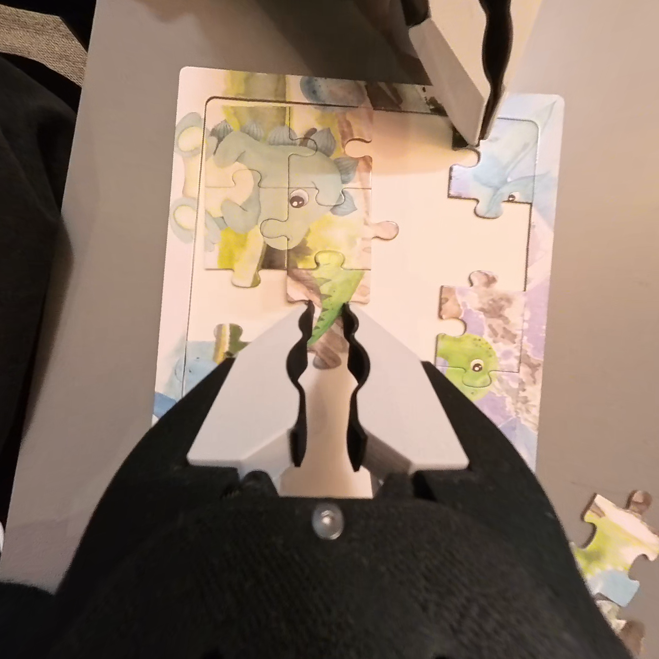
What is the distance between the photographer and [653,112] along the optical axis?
0.510ft

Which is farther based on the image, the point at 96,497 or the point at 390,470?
the point at 96,497

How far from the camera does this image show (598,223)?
6.13 inches

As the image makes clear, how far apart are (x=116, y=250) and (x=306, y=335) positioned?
4.87 inches

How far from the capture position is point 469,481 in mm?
60

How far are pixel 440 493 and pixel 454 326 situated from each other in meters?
0.116

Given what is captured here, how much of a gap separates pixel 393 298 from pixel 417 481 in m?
0.108

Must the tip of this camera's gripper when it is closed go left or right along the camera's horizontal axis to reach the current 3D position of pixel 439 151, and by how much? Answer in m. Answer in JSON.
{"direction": "right", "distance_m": 0.062}

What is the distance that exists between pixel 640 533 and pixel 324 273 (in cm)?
23.0

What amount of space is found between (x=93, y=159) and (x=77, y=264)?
0.060 metres

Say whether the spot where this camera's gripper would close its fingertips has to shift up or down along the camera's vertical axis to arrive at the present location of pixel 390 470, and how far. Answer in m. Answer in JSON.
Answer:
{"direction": "down", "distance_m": 0.049}

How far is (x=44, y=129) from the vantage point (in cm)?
15.9

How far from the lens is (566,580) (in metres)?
0.046

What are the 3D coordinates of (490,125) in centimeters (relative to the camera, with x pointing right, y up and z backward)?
(8.4, 10.7, -14.4)

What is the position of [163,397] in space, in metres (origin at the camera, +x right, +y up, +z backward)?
(-0.094, -0.038, -0.156)

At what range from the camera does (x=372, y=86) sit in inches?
6.15

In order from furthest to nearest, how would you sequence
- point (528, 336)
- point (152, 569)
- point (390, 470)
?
point (528, 336), point (390, 470), point (152, 569)

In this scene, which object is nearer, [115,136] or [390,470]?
[390,470]

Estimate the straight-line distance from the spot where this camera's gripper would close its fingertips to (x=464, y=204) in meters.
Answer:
0.095

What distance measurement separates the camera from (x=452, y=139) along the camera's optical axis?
156mm

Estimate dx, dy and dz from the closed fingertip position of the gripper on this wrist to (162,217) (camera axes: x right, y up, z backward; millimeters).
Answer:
(-95, 49, -4)

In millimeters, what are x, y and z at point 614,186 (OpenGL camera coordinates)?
(160, 80, -156)

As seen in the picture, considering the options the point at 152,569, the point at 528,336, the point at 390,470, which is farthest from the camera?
the point at 528,336

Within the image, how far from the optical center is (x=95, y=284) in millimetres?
157

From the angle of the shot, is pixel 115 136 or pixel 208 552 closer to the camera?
pixel 208 552

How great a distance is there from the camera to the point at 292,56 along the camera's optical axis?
15.6cm

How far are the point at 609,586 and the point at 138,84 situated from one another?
388 mm
